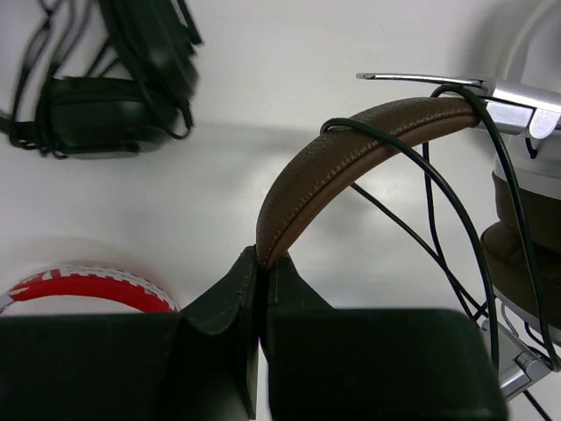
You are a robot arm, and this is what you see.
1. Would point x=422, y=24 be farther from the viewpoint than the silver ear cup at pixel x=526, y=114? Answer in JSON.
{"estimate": true}
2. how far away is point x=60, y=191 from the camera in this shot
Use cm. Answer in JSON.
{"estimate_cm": 27.9}
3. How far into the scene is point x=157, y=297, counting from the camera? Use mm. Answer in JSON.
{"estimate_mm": 268}
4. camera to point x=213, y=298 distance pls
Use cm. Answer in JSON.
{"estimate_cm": 9.0}
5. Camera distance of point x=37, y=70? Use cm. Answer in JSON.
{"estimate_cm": 26.8}
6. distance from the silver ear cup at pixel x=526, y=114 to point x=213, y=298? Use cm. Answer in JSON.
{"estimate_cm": 11.4}
